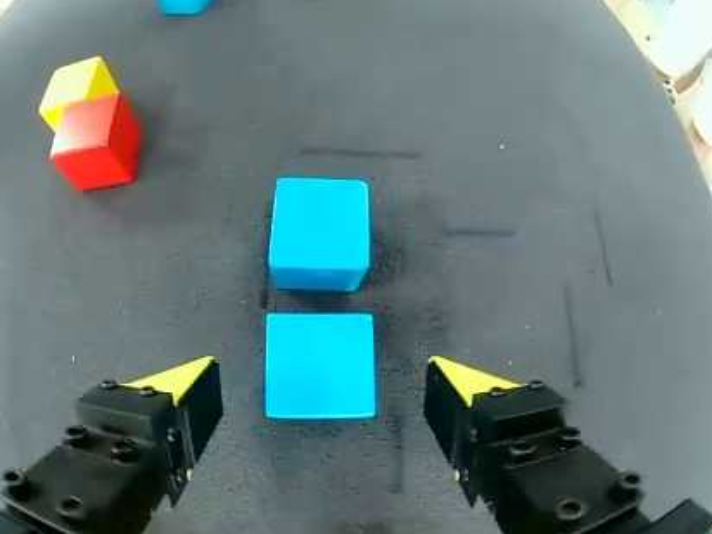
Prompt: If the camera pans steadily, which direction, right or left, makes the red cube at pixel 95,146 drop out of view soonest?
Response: right

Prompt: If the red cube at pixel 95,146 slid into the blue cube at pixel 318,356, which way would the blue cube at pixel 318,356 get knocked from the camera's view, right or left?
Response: right

